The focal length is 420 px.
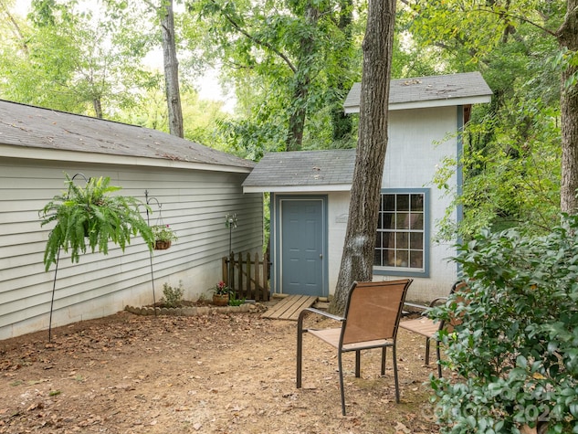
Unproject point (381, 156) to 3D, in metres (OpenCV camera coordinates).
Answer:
(1.55, -1.01, 7.04)

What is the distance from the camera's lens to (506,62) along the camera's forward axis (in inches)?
495

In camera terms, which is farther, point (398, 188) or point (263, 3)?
point (263, 3)

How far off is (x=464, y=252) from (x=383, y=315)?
173 centimetres

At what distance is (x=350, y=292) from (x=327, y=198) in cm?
598

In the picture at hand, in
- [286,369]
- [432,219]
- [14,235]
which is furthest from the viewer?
[432,219]

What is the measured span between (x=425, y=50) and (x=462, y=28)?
12238 mm

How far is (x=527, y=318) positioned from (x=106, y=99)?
19945 mm

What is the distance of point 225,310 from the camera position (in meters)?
7.94

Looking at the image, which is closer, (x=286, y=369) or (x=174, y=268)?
(x=286, y=369)

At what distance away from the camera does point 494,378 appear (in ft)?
6.64

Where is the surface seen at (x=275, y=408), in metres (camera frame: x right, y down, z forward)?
(-0.12, 1.64, 3.59)

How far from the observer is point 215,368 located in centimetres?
479

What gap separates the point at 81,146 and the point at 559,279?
6.14m

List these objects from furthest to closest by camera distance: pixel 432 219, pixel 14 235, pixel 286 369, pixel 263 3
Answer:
pixel 263 3 → pixel 432 219 → pixel 14 235 → pixel 286 369

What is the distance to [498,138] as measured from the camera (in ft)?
23.3

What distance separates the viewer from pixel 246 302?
31.0ft

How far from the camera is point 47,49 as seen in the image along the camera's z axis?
1615 cm

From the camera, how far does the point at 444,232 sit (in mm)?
7358

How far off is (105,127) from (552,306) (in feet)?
28.5

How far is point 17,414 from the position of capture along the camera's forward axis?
11.3 feet

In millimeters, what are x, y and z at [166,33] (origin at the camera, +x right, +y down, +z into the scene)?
(-4436, -6655, 15233)

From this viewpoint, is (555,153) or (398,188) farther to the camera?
(398,188)
